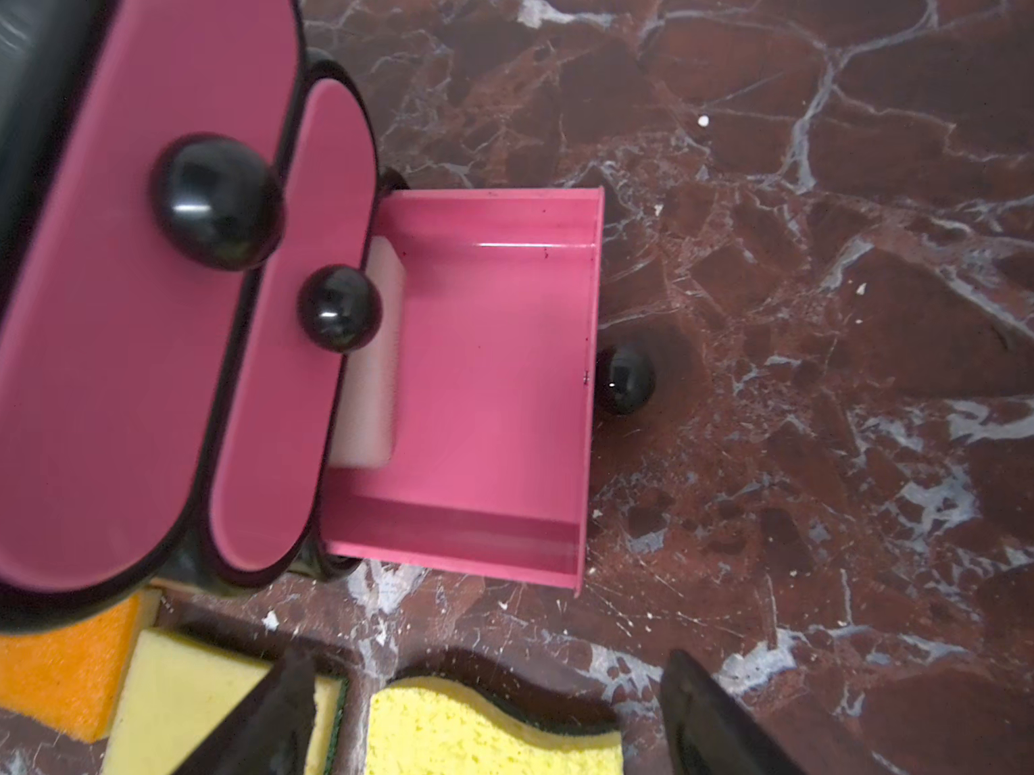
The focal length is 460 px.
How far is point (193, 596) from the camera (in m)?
0.264
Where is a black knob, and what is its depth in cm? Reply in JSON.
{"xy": [215, 187], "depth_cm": 10.8}
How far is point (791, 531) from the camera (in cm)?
20.1
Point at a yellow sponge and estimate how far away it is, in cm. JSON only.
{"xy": [453, 755], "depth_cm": 19.1}
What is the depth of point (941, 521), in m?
0.188
